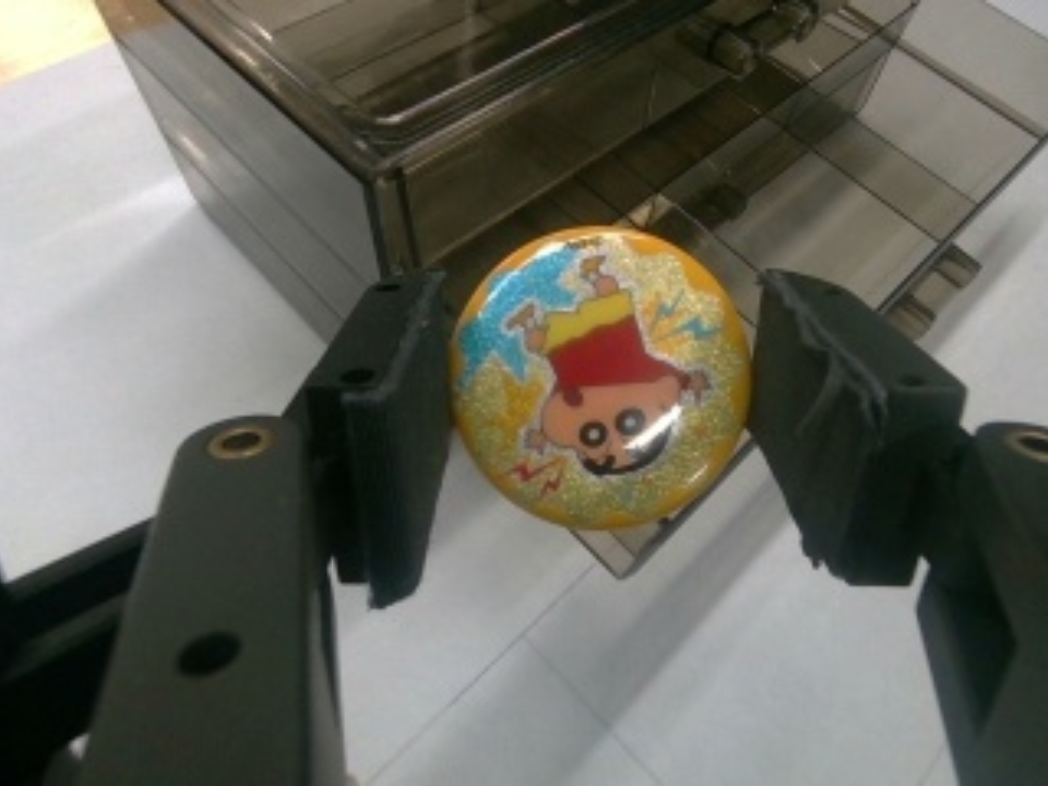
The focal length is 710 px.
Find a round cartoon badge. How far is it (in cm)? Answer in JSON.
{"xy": [597, 342], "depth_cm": 9.4}
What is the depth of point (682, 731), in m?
0.174
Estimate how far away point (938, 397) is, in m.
0.075
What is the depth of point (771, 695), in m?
0.180
